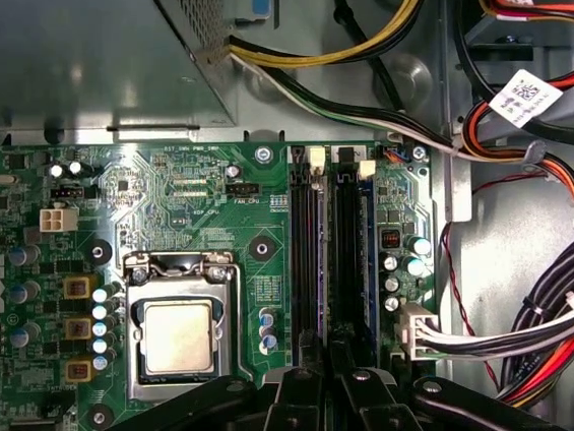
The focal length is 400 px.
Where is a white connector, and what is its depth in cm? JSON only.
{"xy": [411, 313], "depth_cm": 16.9}
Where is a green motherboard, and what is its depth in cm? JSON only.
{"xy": [127, 257], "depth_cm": 18.1}
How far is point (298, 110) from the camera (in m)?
0.20
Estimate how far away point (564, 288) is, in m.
0.14
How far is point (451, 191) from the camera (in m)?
0.20
